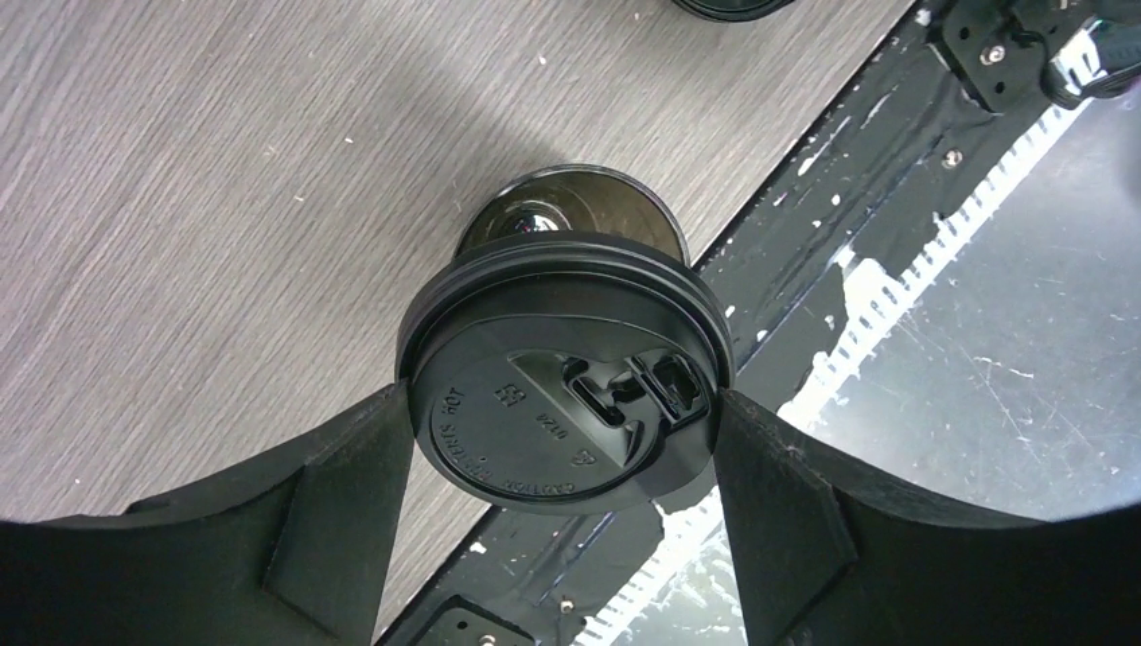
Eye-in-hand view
estimated width of the black lid at column 564, row 369	8.1 cm
the black lid at column 564, row 369 camera depth	13.5 cm
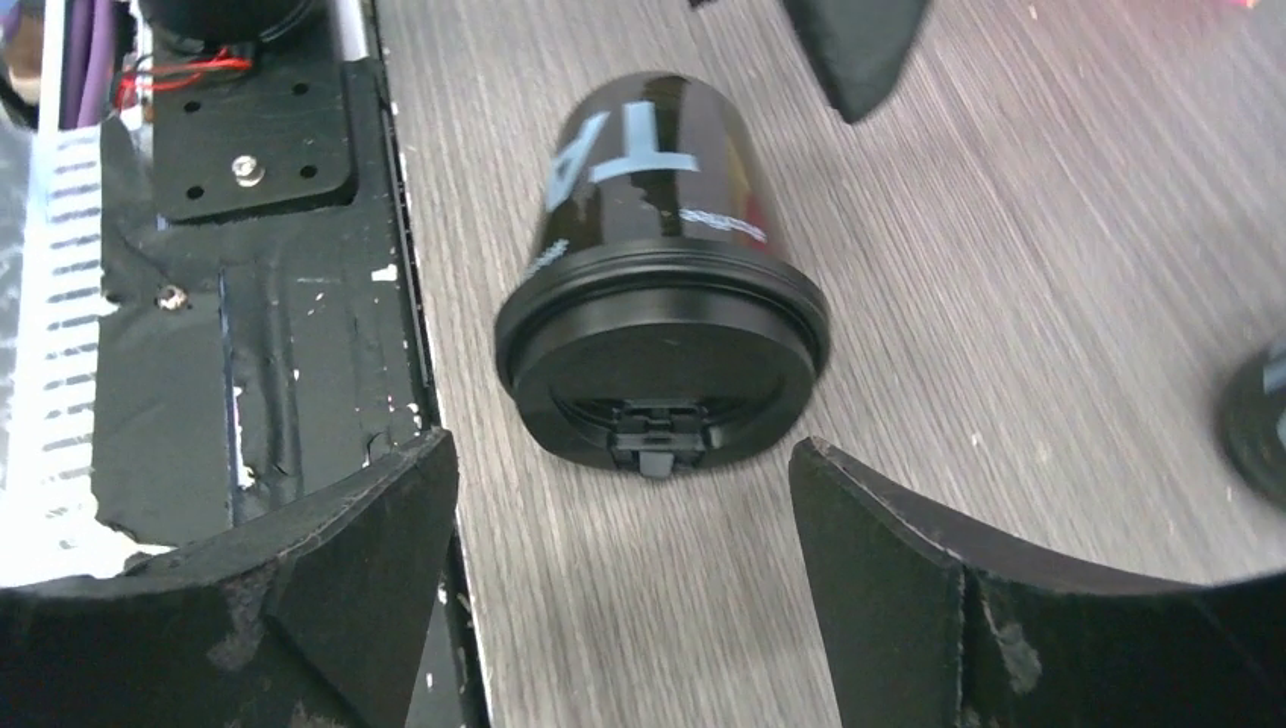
estimated width of the round black plastic lid at column 663, row 348	8.3 cm
the round black plastic lid at column 663, row 348 camera depth	15.4 cm
